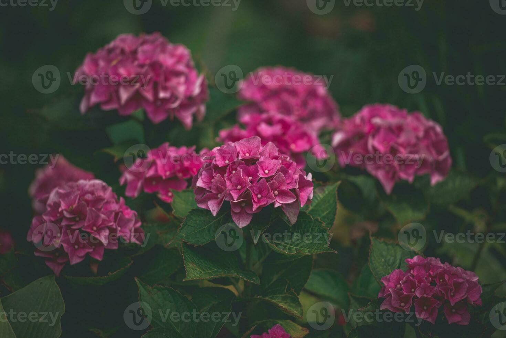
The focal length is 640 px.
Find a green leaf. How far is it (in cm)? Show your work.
Position in the image: (214, 264)
Endpoints: (182, 256), (257, 276)
Apparent size = sqrt((257 - 182)^2 + (276 - 256)^2) = 78 px
Real size ≈ 9.5 cm
Depth = focal length * real size / apparent size = 640 * 9.5 / 78 = 77.9 cm
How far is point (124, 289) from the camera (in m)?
0.866
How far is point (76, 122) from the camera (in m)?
0.993
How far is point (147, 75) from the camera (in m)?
0.966
